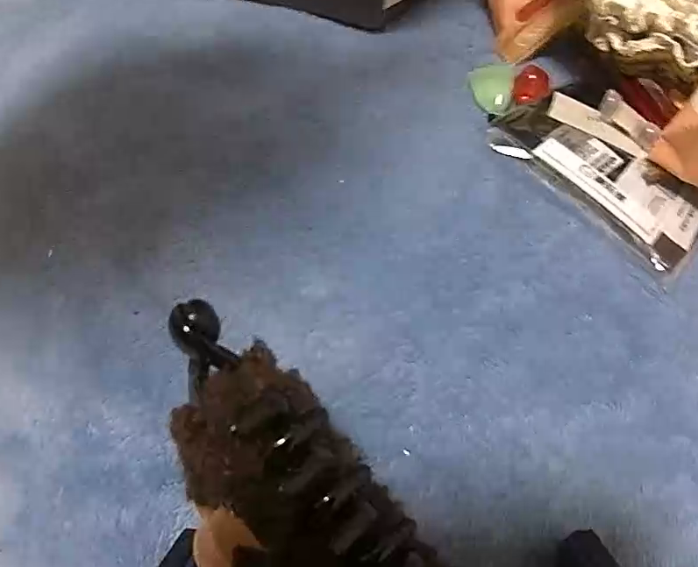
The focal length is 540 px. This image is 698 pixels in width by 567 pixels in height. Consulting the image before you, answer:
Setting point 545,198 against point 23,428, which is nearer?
point 23,428

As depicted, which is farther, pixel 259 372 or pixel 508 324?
pixel 508 324

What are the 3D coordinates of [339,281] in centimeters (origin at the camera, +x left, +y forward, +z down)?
(0.2, 13.9, 0.0)

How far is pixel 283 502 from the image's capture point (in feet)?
0.291

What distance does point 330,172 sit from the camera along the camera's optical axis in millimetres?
160

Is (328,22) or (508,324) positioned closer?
(508,324)

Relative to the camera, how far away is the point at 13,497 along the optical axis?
11.0 centimetres

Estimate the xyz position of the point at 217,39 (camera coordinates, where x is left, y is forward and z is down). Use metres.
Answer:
(0.056, 0.207, -0.105)

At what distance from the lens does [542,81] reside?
0.584 ft

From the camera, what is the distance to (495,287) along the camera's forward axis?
13.6 centimetres

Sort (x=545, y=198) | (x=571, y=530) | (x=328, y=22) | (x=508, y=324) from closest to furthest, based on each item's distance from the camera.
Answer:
(x=571, y=530), (x=508, y=324), (x=545, y=198), (x=328, y=22)

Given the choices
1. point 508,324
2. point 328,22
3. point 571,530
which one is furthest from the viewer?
point 328,22

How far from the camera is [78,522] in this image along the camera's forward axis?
0.351 ft

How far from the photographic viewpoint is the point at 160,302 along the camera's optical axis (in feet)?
0.451

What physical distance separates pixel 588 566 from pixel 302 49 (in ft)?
0.646

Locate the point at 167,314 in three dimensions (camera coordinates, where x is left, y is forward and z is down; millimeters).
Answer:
(48, 135, 7)

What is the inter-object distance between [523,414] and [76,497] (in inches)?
4.29

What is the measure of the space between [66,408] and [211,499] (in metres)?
0.057

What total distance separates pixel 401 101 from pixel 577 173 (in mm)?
65

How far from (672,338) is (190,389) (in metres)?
0.125

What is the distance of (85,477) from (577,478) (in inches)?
4.59

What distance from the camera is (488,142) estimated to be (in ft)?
0.548

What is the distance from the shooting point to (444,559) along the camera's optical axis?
0.328ft
